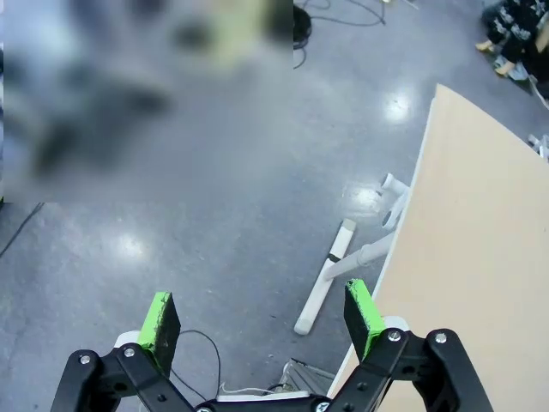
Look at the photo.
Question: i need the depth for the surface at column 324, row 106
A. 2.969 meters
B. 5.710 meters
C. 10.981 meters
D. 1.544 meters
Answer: D

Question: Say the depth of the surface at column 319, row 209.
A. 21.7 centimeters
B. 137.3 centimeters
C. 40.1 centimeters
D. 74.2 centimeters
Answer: B

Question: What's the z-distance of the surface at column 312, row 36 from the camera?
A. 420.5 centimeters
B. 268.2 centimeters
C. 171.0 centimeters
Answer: C

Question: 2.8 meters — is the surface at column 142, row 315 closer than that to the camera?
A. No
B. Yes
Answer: B

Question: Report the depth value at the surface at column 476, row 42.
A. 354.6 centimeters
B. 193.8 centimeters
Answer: B

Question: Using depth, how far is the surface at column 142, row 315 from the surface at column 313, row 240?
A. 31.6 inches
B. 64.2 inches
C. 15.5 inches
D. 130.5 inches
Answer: A

